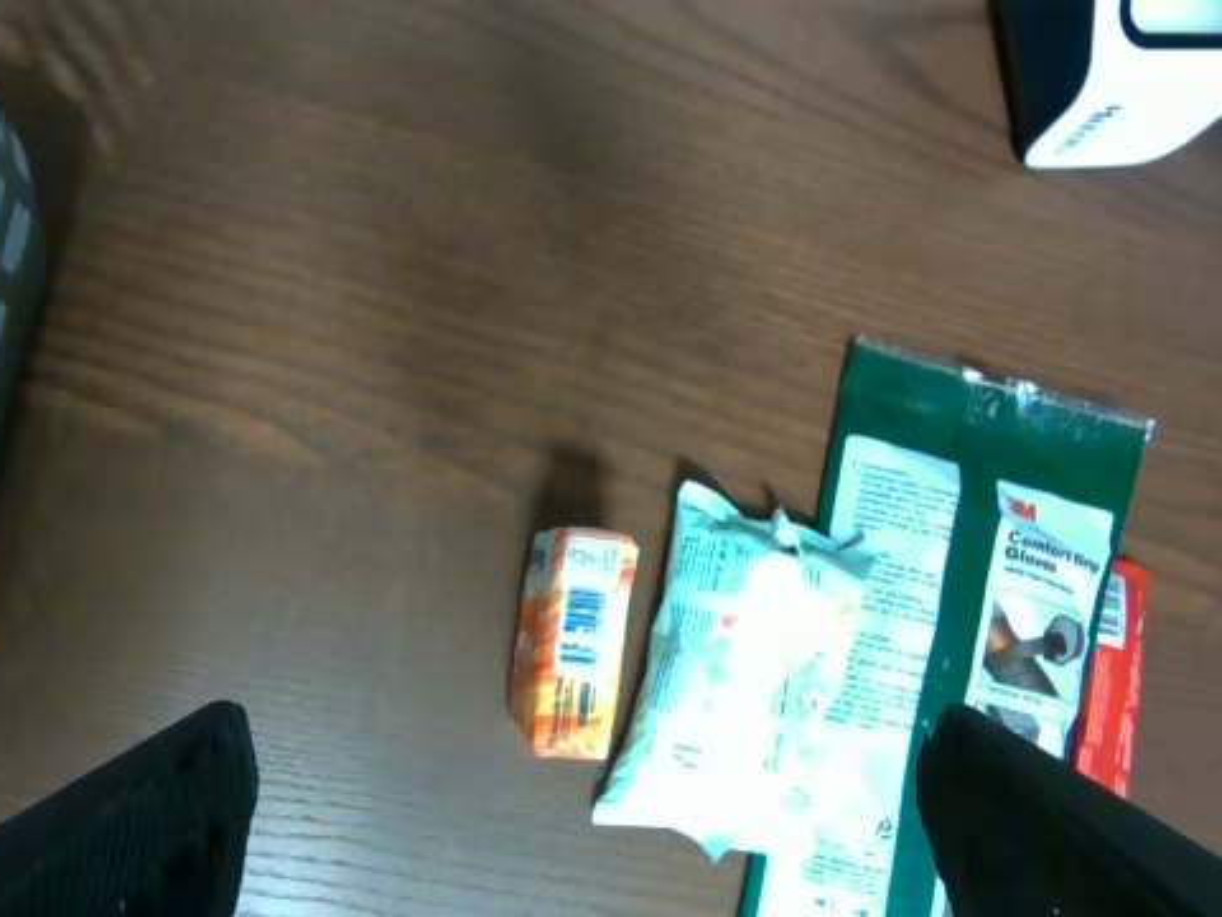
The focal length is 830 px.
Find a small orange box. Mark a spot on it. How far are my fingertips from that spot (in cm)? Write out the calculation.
Where the fingertips would meet: at (573, 752), depth ≈ 9.5 cm
Small orange box: at (584, 559), depth ≈ 27.5 cm
Ahead = object depth - fingertip depth = 27.5 - 9.5 = 18.0 cm
Right of the fingertips ≈ 0.2 cm
Down from the fingertips ≈ -0.1 cm
Straight-line distance = √(ahead² + right² + down²) = √(18.0² + 0.2² + (-0.1)²) = 18.0 cm
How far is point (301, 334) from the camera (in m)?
0.317
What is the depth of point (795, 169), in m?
0.370
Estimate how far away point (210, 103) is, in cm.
32.1
